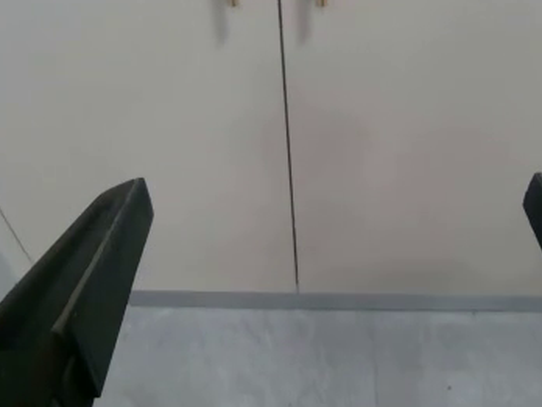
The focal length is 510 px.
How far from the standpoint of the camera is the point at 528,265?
705 millimetres

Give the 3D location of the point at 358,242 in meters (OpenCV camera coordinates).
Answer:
(0.126, 0.056, 0.705)

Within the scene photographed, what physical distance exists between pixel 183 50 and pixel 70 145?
20.1 centimetres

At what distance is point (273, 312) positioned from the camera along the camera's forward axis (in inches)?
35.01

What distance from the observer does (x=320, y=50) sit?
1.719 feet

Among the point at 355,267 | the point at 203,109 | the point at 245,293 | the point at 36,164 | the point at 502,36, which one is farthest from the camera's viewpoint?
the point at 245,293

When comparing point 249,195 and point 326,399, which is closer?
point 249,195

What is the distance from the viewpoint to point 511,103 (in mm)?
539

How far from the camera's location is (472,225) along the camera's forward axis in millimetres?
664

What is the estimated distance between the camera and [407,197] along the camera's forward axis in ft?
2.10

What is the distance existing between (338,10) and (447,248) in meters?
0.38

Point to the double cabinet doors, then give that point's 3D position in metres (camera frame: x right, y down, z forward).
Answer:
(273, 100), at (0.004, -0.115, 0.567)

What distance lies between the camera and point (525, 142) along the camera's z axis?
571mm

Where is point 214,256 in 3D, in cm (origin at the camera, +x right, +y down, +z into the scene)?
(-8.2, 7.9, 74.4)

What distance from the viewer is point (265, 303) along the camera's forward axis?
88.4 centimetres

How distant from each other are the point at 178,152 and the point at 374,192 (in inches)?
9.94

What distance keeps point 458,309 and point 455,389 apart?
0.15 metres

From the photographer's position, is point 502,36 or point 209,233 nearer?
point 502,36
